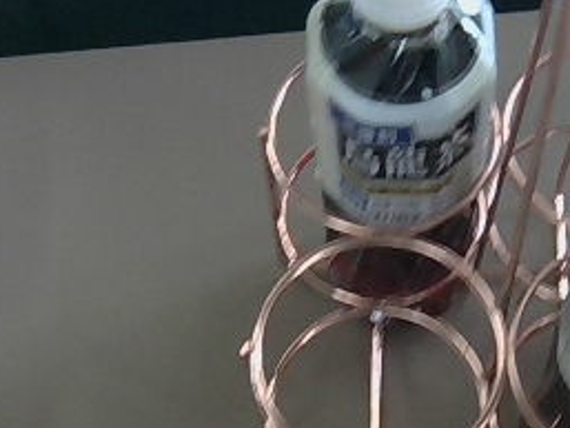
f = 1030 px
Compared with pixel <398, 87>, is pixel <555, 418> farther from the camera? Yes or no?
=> yes
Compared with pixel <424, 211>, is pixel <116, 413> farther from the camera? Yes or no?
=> yes
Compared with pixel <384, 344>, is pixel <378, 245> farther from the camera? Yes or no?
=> no
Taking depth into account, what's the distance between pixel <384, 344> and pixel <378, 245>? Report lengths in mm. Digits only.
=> 99
